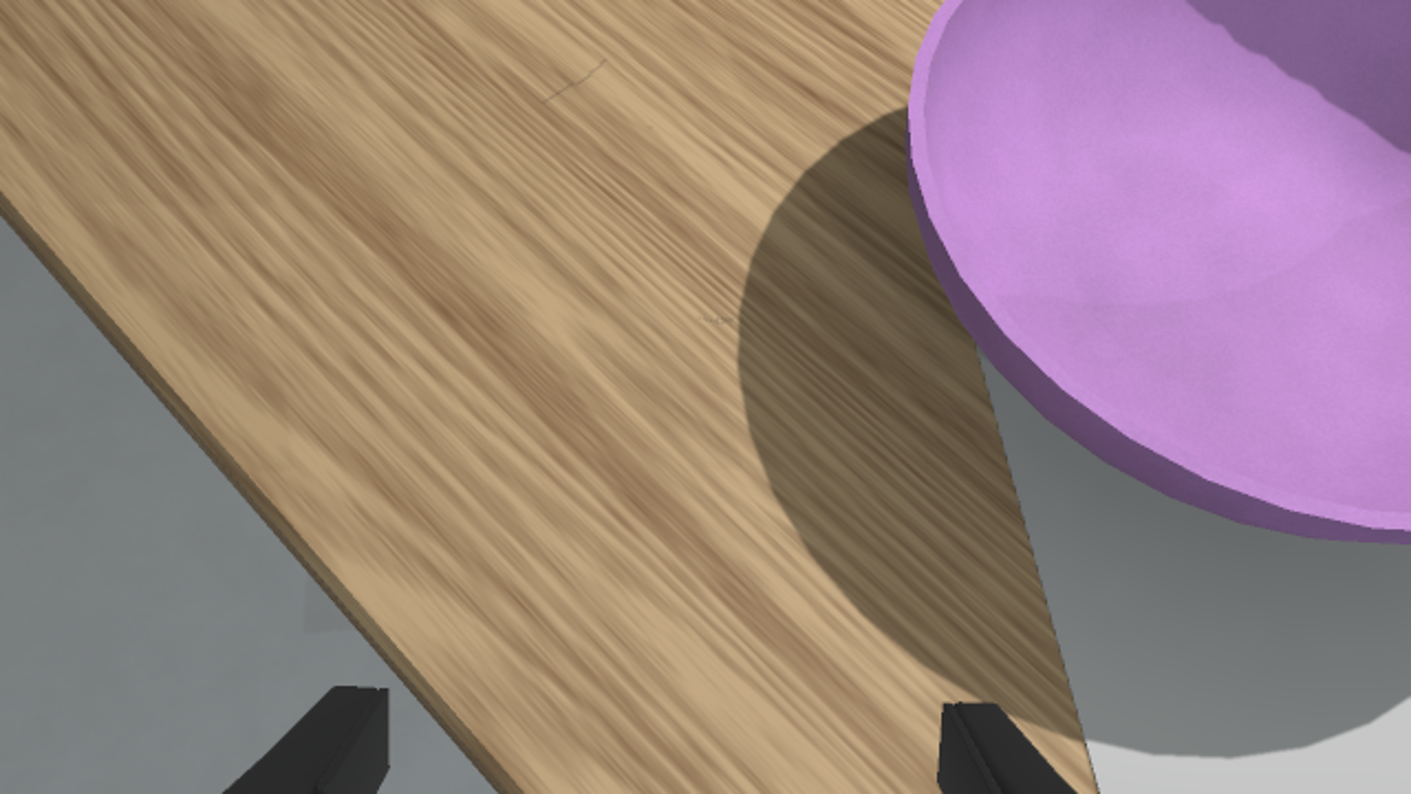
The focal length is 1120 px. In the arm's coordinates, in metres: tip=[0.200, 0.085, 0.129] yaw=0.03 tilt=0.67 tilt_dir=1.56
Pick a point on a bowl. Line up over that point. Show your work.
Bowl: at (1187, 239)
Spot straight below the gripper: (655, 792)
Gap right in the image: about 0.115 m
Gap up in the image: about 0.122 m
Image right, in the arm's axes = (cos(yaw), sin(yaw)) = (cos(0.03), sin(0.03)) = (1.000, 0.030)
Image up, in the arm's axes = (-sin(yaw), cos(yaw)) = (-0.030, 1.000)
Move = gap right * image right + gap up * image up = 0.115 * (1.000, 0.030) + 0.122 * (-0.030, 1.000) = (0.111, 0.125) m
Goal = tip + move = (0.200, 0.085) + (0.111, 0.125) = (0.311, 0.210) m
Distance to move = sqrt(0.111^2 + 0.125^2) = 0.167 m
Lined up before moving (within 0.02 m)? 0.167 >= 0.02, so no
